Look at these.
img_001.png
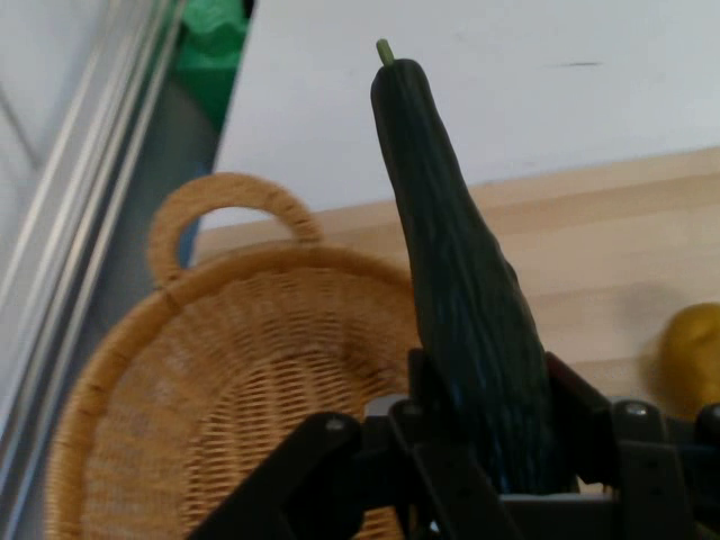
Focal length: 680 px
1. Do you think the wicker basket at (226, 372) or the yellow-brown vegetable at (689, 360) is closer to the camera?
yellow-brown vegetable
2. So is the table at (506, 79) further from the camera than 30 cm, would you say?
yes
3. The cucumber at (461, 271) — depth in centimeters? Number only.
16.9
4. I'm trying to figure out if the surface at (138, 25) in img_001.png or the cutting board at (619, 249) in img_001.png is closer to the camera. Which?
cutting board at (619, 249) in img_001.png
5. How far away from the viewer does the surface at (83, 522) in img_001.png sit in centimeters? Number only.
39.4
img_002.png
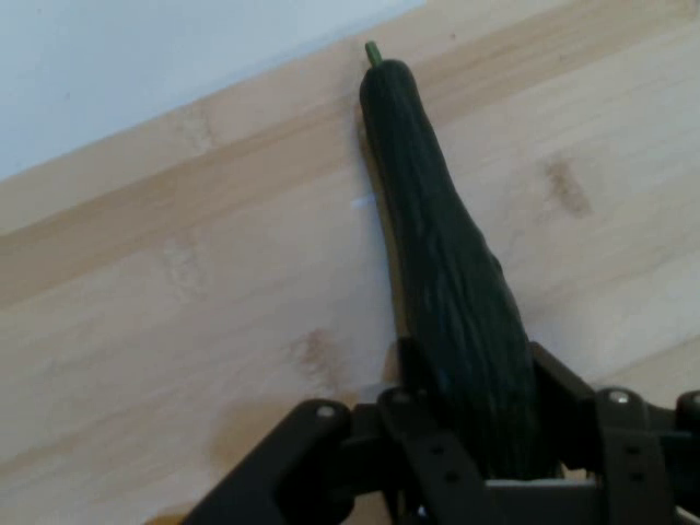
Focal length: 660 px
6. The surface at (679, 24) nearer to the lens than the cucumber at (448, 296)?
no
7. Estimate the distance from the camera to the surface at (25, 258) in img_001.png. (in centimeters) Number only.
61.3
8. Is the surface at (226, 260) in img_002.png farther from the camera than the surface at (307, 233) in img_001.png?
no
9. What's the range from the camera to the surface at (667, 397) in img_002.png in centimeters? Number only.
20.7
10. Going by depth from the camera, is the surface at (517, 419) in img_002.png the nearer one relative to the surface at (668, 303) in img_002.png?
yes
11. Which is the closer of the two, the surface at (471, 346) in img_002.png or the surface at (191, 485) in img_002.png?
surface at (471, 346) in img_002.png
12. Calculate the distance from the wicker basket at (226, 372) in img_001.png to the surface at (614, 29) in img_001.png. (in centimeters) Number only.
40.7
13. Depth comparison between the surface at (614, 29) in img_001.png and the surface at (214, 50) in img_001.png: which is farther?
surface at (214, 50) in img_001.png
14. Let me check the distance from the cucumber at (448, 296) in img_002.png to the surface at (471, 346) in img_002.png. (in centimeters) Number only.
1.4
